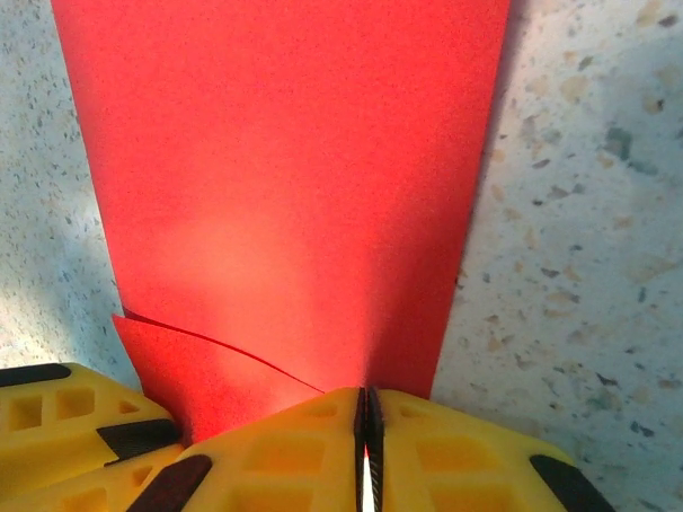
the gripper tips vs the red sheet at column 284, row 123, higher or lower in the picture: lower
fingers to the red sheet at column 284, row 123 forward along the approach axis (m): 0.02
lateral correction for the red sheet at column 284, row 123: left
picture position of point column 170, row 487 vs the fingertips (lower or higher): lower
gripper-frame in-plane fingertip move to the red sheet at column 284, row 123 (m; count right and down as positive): (-0.02, -0.05)
